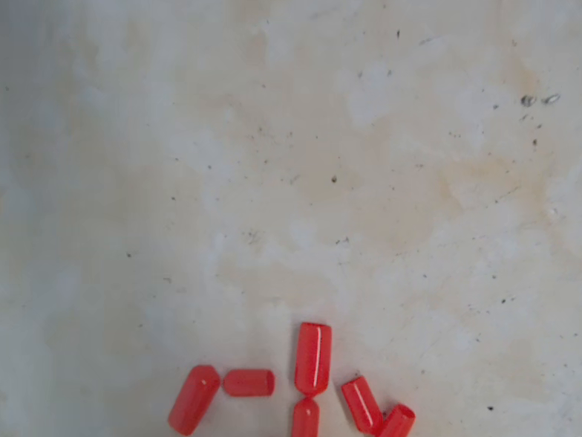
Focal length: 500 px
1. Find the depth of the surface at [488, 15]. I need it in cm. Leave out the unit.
16.3
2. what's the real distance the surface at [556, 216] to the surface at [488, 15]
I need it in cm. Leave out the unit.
6.6
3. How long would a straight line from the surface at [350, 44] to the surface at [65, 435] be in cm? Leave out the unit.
17.6
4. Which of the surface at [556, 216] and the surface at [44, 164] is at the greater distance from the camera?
surface at [44, 164]
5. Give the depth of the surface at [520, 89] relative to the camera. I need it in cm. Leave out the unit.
15.8
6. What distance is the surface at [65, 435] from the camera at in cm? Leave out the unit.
20.2
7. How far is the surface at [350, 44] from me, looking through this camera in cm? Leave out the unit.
17.7
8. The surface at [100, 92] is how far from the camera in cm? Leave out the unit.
20.8
